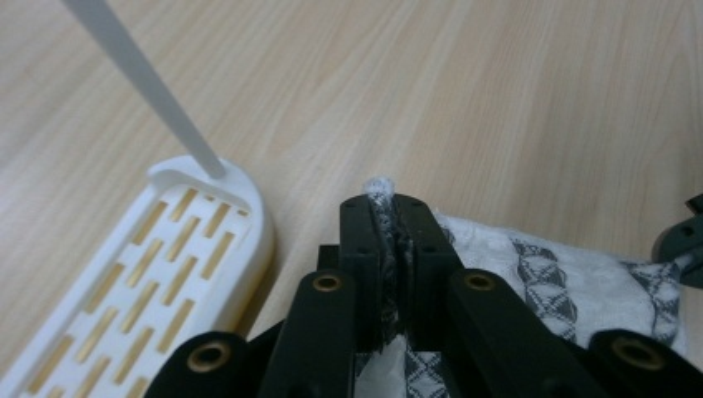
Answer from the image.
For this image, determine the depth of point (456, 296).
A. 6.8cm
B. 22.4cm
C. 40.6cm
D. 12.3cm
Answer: A.
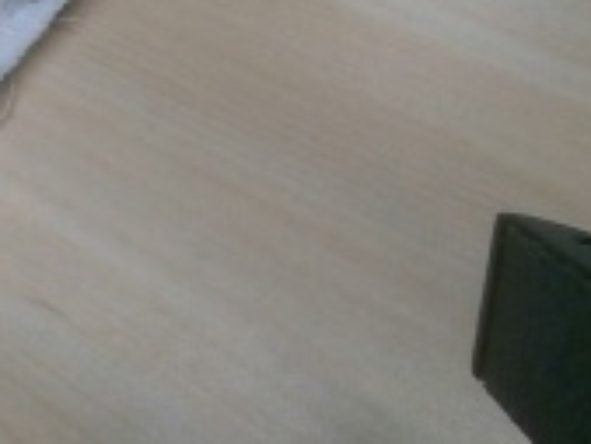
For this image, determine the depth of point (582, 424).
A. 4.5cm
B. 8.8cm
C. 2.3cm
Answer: B.
